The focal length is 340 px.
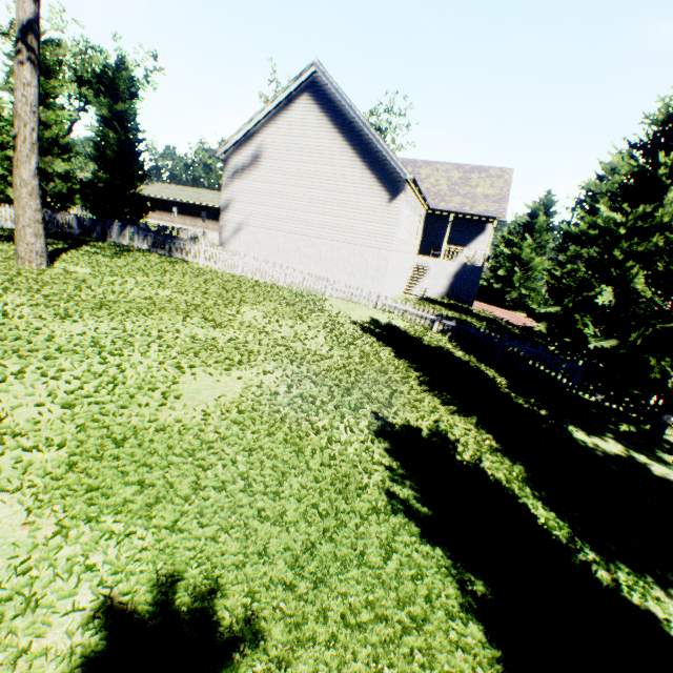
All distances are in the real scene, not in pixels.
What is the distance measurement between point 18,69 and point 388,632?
15.8m

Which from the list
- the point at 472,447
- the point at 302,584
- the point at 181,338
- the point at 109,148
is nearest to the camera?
the point at 302,584

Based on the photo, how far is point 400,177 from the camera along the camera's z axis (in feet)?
52.0

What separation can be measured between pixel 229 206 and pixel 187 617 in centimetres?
1969

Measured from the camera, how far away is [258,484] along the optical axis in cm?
417

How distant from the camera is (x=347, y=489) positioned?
4.59m

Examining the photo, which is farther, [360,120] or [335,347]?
[360,120]

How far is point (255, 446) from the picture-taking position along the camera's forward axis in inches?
192

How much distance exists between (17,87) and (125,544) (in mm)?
13665

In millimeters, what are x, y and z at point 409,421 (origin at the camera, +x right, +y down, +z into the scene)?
(1486, 1721, 6840)

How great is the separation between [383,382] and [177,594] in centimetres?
602

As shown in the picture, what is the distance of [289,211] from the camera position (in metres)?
18.0

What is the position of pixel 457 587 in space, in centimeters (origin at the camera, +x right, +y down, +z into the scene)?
(134, 277, 371)

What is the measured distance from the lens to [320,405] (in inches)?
250

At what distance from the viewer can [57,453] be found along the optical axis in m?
3.76

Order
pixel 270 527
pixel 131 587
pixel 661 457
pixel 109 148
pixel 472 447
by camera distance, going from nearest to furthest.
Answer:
pixel 131 587 < pixel 270 527 < pixel 472 447 < pixel 661 457 < pixel 109 148

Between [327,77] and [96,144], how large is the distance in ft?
64.9

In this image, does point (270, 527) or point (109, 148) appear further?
point (109, 148)

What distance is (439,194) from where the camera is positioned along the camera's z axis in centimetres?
2561

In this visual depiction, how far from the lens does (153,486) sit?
379cm

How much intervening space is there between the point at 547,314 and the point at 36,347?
17056 mm

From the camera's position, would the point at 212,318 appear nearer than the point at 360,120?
Yes

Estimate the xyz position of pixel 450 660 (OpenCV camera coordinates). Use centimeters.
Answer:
(103, 292, 303)
